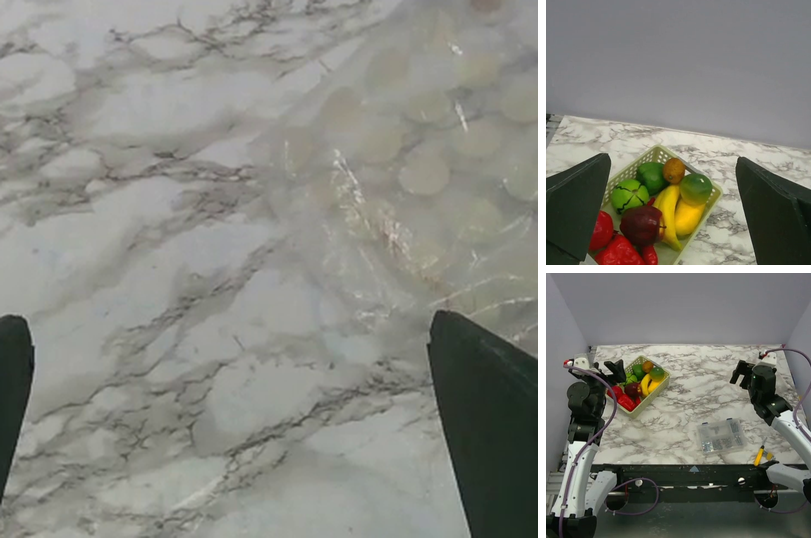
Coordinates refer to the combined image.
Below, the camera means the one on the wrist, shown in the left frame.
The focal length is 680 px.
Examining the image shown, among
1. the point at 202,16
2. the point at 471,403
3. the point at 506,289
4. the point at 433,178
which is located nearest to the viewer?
the point at 471,403

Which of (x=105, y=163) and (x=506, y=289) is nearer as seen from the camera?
(x=506, y=289)

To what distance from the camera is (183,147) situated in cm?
45.9

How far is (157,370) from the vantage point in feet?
1.340

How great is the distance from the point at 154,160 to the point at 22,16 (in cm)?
18.7

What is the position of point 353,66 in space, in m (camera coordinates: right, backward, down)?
(0.057, -0.458, -0.139)

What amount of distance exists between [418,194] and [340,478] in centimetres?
17.5

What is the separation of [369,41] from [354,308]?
192mm

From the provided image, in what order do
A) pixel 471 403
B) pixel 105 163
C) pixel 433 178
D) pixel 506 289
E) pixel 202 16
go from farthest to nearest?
pixel 202 16 → pixel 105 163 → pixel 433 178 → pixel 506 289 → pixel 471 403

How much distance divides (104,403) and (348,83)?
0.261m

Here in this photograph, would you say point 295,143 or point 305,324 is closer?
point 305,324

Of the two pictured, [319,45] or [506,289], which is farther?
[319,45]

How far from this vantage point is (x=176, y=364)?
407 mm

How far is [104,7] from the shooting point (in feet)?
1.689

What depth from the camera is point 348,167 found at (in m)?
0.433

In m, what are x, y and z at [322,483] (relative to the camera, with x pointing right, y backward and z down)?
(0.029, -0.371, 0.116)

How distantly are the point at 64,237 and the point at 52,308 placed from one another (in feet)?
0.161

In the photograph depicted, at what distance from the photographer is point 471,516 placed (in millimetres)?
128

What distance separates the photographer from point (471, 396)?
0.125m

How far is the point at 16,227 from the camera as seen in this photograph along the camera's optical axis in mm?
459

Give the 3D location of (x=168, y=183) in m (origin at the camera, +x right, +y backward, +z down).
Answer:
(-0.067, -0.451, -0.058)

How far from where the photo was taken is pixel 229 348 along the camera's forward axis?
1.330 ft

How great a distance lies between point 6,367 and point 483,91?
38.1cm
